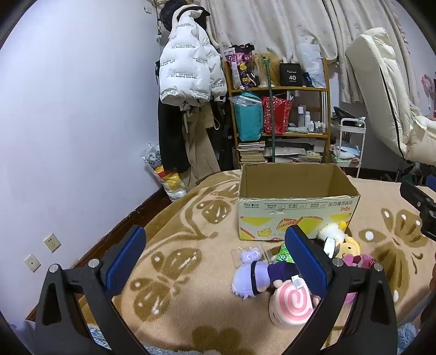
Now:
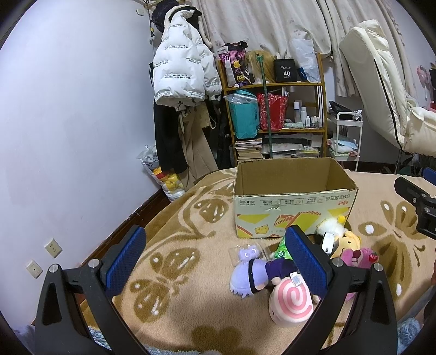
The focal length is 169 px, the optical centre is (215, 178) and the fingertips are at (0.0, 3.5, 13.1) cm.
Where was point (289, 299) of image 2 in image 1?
[290, 301]
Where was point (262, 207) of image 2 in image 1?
[266, 210]
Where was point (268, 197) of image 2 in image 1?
[273, 201]
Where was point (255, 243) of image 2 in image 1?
[257, 246]
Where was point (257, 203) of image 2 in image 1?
[262, 206]
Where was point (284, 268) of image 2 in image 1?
[286, 271]
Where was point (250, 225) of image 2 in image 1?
[252, 228]
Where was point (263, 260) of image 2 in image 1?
[264, 263]
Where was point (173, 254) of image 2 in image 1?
[174, 253]
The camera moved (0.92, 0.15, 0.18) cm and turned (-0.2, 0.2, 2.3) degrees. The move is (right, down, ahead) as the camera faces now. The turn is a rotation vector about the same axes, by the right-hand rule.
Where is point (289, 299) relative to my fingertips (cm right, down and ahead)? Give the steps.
Same point in image 1: (290, 301)
Lens distortion: too large to triangulate
Depth ≈ 16.6 cm
Right of the camera ≈ 9.9 cm
Down from the camera ≈ 16.1 cm
Offset = (right, down, depth) − fingertips = (9.9, 16.1, 16.6) − (0.0, 3.5, 13.1) = (9.9, 12.6, 3.5) cm
Between the fingers? no
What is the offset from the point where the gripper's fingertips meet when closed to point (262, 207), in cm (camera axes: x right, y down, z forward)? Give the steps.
Same point in image 1: (266, 210)
Lens distortion: small
With the camera's turn undone = (266, 210) rotated by (0.2, -0.2, -2.3) degrees = (267, 207)
Shift in x = 267 − 262 = 5 px, too small to triangulate
Depth ≈ 27.7 cm
Right of the camera ≈ 8.0 cm
Down from the camera ≈ 5.0 cm
Offset = (right, down, depth) − fingertips = (8.0, 5.0, 27.7) − (0.0, 3.5, 13.1) = (8.0, 1.5, 14.6) cm
Between the fingers? no
